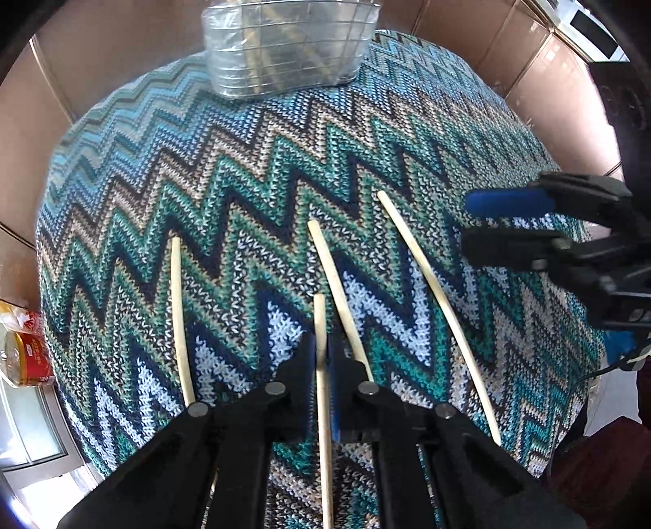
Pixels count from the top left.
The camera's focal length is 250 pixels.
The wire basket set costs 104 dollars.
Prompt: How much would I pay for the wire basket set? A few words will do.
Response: 104 dollars

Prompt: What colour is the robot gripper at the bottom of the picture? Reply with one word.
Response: Black

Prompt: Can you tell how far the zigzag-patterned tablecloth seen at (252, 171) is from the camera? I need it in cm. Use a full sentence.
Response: Along the camera's viewing axis, the zigzag-patterned tablecloth seen at (252, 171) is 12.4 centimetres out.

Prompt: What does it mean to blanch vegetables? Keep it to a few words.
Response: Boil briefly, then chill quickly

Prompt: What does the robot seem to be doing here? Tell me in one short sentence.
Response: It seems to be picking up thin sticks from a table.

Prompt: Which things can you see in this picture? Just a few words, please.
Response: Wooden sticks, wire basket, patterned cloth, robot grippers, jar

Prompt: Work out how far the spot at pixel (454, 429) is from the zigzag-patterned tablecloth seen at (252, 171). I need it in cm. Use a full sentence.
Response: The zigzag-patterned tablecloth seen at (252, 171) lies at a distance from the spot at pixel (454, 429) of about 14.5 centimetres.

